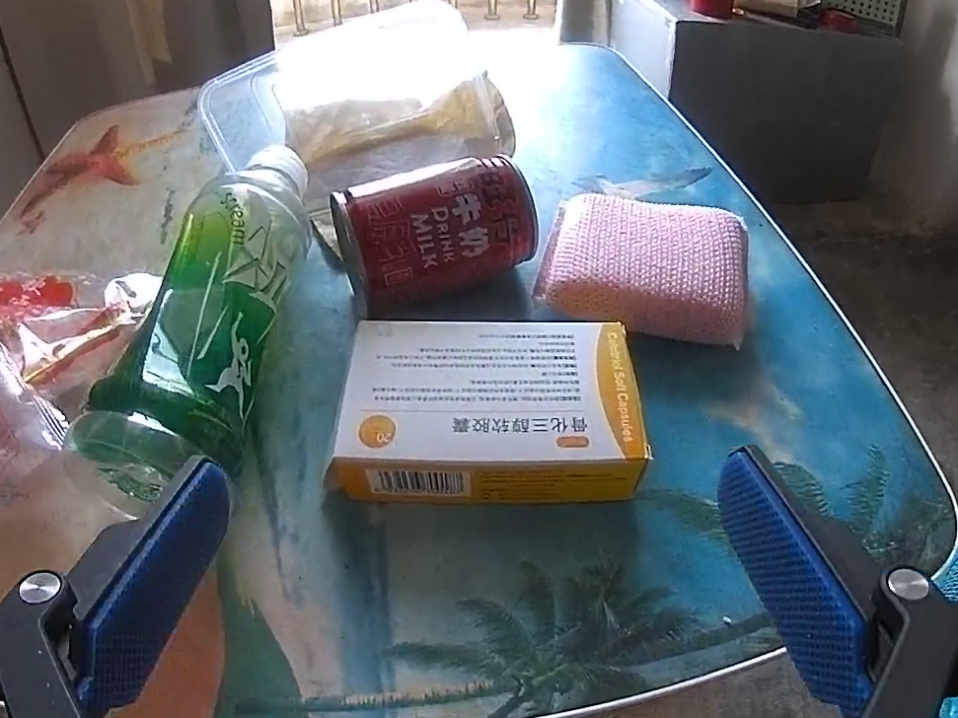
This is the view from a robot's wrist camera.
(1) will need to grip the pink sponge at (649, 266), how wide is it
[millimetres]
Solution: around 107 millimetres
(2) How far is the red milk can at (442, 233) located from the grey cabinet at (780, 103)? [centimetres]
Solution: around 100.3 centimetres
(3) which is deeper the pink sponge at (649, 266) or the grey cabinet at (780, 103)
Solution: the grey cabinet
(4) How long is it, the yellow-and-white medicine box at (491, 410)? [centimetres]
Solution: around 11.8 centimetres
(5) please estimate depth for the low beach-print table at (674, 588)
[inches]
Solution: around 7.9 inches
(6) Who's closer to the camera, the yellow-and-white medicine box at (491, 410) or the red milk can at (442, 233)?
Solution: the yellow-and-white medicine box
